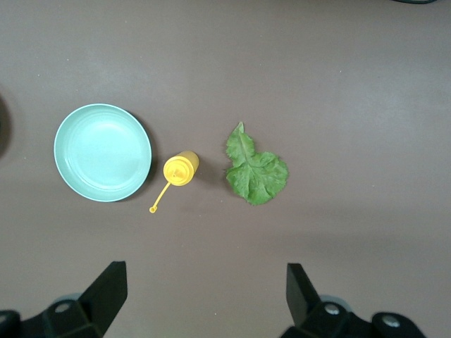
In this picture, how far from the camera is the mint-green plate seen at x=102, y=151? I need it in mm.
roughly 565 mm
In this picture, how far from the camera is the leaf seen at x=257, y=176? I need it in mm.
roughly 562 mm
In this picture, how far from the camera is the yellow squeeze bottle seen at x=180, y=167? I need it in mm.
roughly 420 mm
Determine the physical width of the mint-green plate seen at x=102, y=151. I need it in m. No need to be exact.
roughly 0.20 m
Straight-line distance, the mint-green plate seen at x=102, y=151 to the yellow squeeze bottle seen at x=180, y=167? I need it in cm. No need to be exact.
roughly 24 cm
